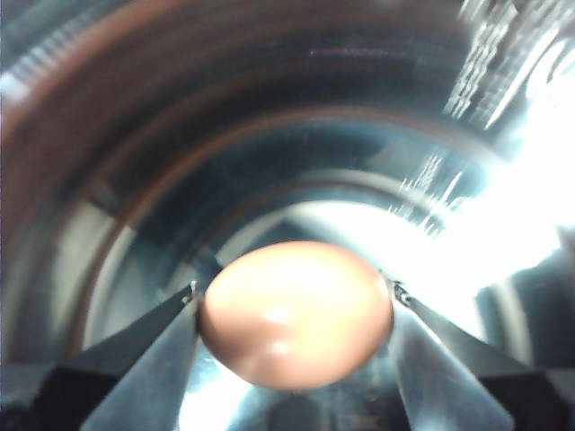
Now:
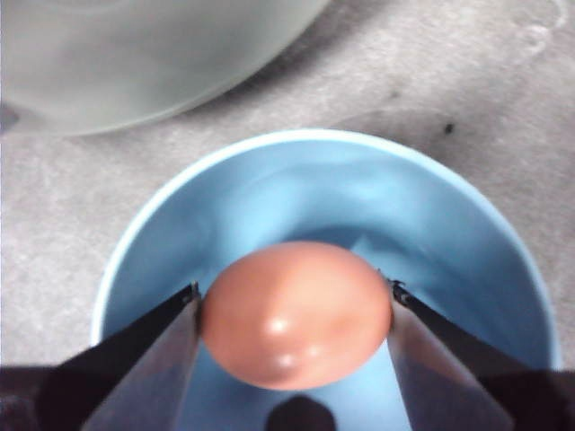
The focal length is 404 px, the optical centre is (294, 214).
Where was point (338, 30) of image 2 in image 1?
out of view
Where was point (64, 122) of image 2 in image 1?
out of view
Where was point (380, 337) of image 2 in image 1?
moved
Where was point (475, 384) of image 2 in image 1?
on the gripper
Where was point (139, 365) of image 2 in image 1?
on the gripper
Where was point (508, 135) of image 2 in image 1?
out of view
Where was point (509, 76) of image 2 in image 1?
out of view
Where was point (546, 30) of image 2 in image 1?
out of view
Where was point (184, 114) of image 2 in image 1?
out of view
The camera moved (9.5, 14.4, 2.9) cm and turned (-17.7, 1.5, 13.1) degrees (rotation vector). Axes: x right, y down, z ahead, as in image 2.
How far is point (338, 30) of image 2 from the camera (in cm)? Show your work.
Same point in image 1: out of view, so can't triangulate
Depth by eye ≈ 15.9 cm
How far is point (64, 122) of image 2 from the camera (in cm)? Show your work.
Same point in image 1: out of view, so can't triangulate
Depth by eye ≈ 11.8 cm
